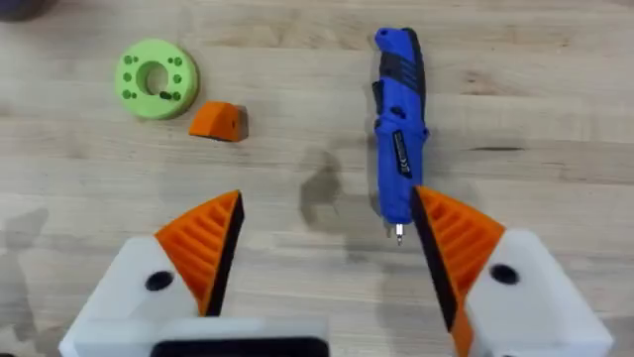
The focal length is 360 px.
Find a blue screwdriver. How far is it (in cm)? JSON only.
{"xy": [401, 132], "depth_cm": 36.4}
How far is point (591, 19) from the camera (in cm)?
39.0
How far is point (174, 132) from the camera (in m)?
0.422
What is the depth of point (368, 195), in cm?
41.0
